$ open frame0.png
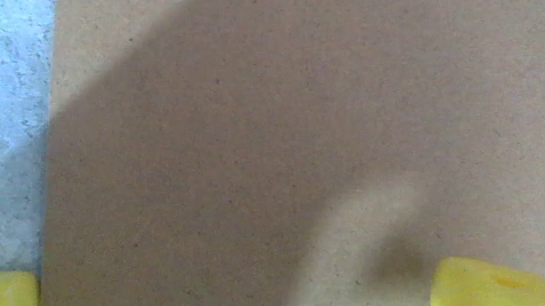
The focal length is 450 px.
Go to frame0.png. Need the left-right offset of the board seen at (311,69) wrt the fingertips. The TCP must translate sideways to align with the board seen at (311,69), by 17mm right.
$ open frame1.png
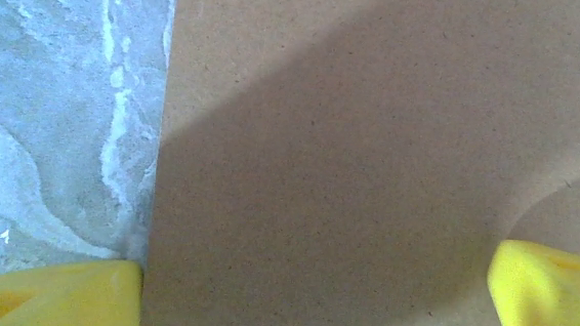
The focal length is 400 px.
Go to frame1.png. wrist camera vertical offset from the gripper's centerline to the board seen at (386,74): Viewed through the wrist-mounted camera, the board seen at (386,74) is displaced vertically from the gripper's boresight by 43mm up.
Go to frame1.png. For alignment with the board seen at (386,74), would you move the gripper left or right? Aligning the TCP with the board seen at (386,74) requires a shift to the right.
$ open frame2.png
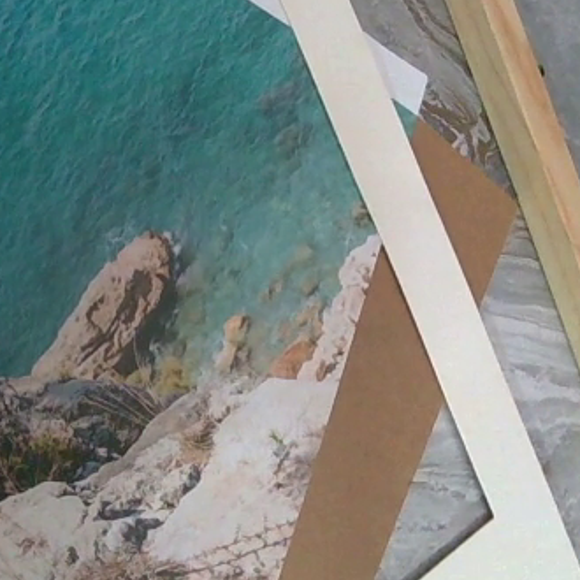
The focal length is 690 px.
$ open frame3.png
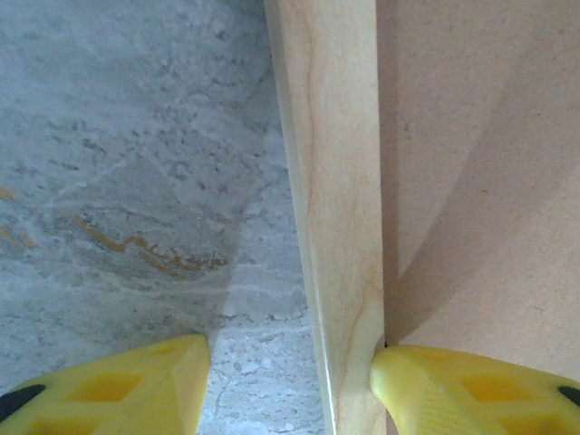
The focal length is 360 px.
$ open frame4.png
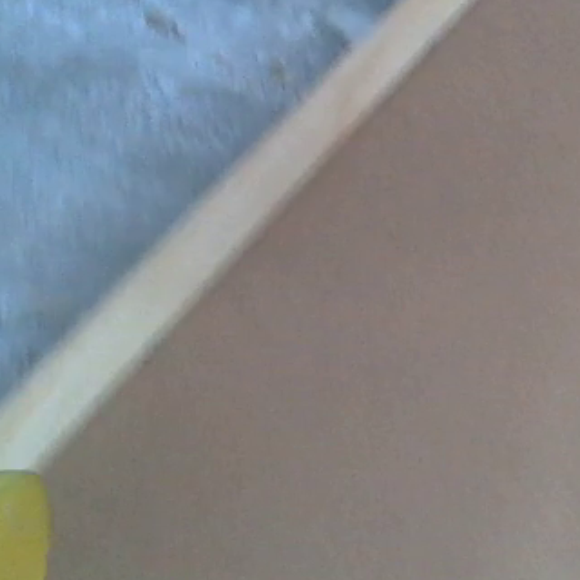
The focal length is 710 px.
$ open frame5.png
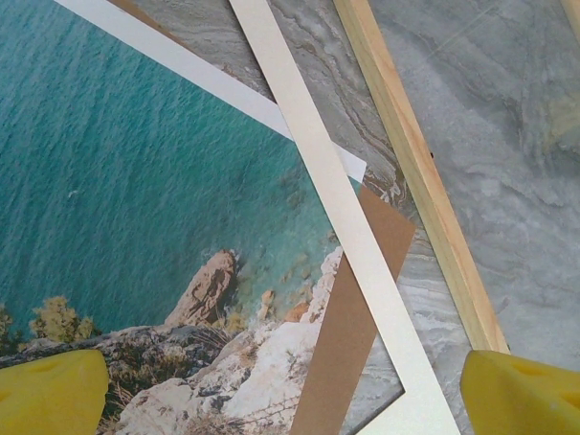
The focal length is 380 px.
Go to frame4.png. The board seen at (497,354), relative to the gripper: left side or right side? With respect to the fingers, the board seen at (497,354) is located on the right.
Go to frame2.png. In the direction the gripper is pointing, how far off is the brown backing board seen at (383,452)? Depth-wise, along the approach, the brown backing board seen at (383,452) lies in front of the fingers by 84mm.
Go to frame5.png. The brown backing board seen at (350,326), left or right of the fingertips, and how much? The lateral shift required before the jaws line up with the brown backing board seen at (350,326) is 38mm right.
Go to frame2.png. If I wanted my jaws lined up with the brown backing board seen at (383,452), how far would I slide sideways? For the fingers to line up with the brown backing board seen at (383,452), the hand should shift 36mm right.
